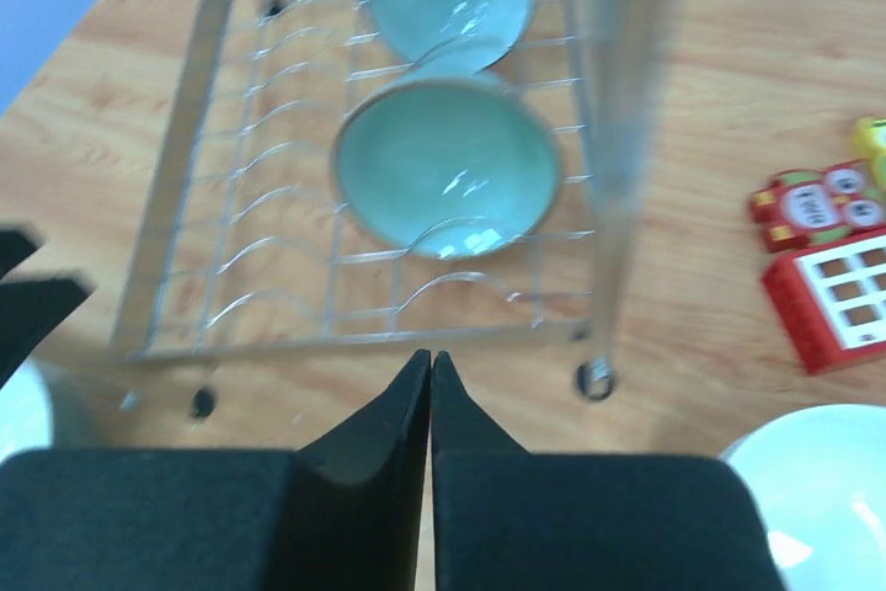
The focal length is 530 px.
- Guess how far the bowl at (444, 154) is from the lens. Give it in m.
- 0.286m
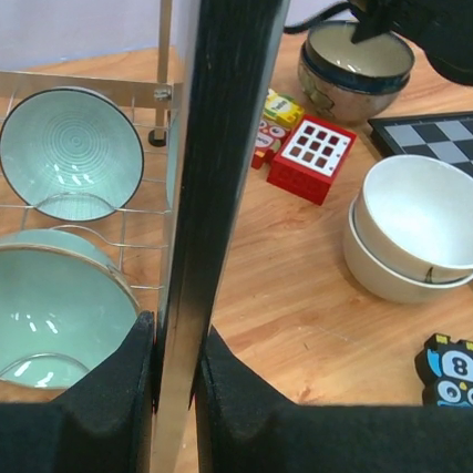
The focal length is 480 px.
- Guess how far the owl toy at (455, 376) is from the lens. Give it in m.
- 0.372m
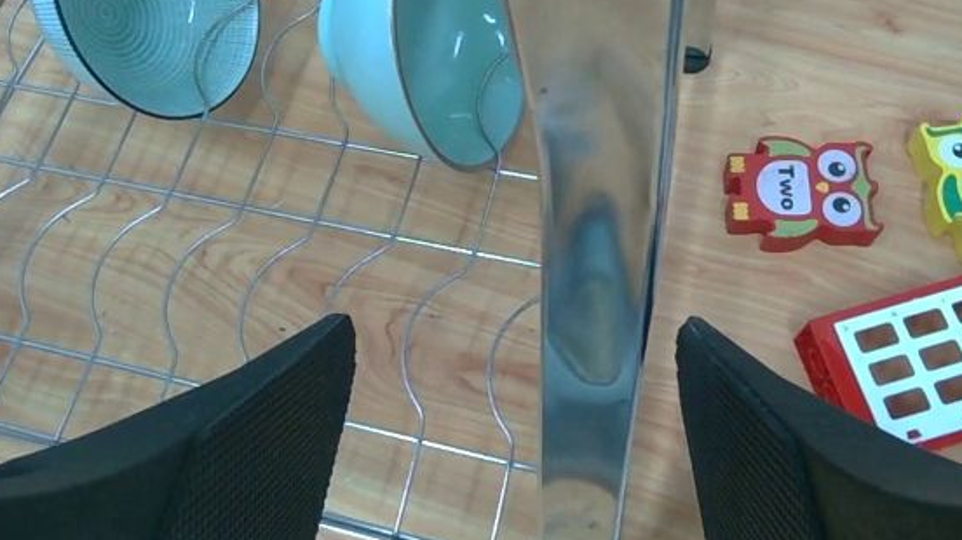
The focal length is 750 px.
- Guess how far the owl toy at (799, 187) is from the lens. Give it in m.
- 0.357m
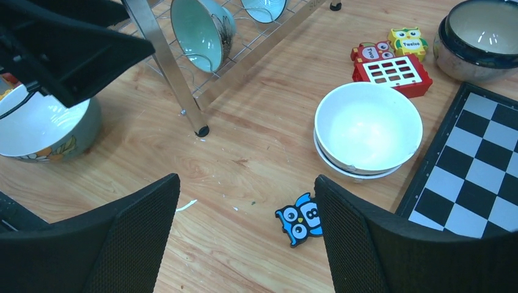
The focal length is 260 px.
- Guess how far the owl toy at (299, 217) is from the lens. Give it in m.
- 0.328m
